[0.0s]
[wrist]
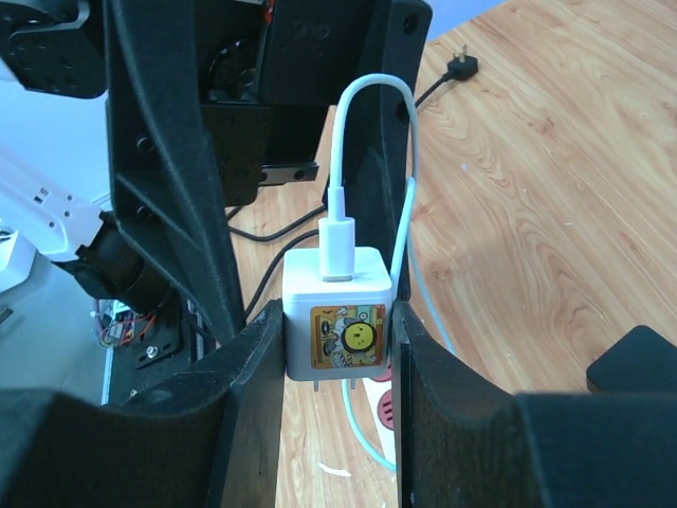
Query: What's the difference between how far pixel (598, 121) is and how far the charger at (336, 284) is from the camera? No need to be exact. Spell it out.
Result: Thirty-seven centimetres
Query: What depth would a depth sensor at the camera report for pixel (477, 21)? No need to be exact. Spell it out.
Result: Seventy centimetres
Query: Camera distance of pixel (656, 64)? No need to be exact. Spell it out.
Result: Fifty-one centimetres
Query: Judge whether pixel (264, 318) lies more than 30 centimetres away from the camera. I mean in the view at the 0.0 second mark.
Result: No
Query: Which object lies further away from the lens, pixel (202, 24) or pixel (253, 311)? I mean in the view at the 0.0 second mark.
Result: Pixel (253, 311)
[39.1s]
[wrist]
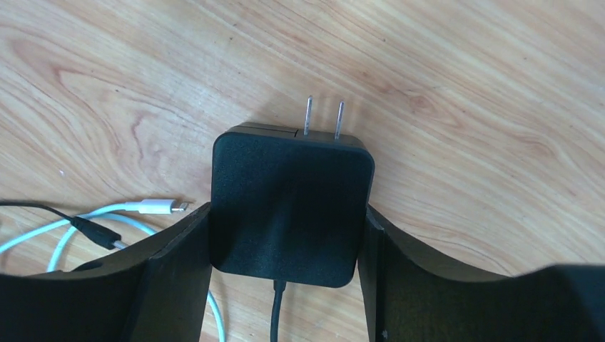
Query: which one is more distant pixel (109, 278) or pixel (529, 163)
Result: Pixel (529, 163)
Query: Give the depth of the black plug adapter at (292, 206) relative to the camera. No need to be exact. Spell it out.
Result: Twelve centimetres
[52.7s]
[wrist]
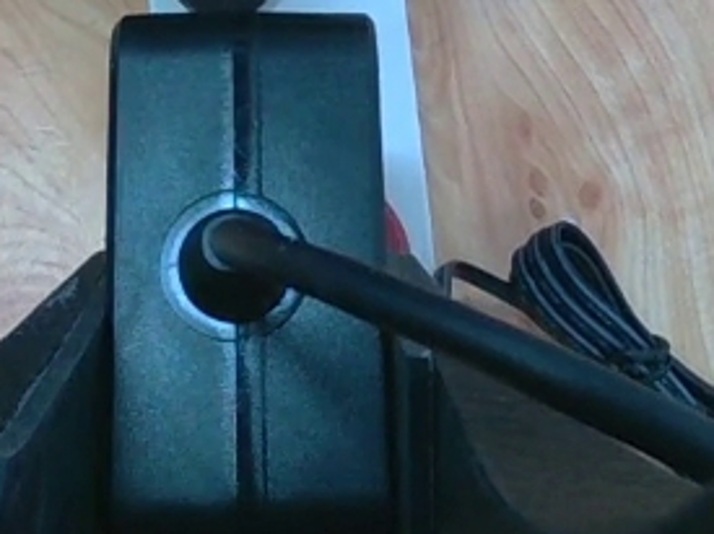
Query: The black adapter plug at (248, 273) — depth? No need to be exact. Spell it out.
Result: Twelve centimetres
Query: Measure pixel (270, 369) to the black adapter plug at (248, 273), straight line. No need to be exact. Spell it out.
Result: One centimetre
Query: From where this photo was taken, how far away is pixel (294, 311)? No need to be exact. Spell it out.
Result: Twelve centimetres
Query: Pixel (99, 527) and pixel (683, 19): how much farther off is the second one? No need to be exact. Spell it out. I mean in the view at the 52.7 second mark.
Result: Twelve centimetres
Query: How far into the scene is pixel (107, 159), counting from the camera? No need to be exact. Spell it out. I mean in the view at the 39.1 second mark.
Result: Fifteen centimetres
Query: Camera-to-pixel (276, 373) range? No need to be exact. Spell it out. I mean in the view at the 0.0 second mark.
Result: Eleven centimetres
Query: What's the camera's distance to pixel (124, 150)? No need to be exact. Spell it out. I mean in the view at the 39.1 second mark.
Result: Fifteen centimetres
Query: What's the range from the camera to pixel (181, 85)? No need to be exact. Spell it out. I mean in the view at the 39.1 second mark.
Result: Fourteen centimetres
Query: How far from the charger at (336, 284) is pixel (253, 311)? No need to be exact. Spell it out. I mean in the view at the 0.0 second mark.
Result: Forty-three centimetres
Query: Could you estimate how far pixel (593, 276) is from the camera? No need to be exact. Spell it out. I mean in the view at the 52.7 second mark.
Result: Twenty centimetres
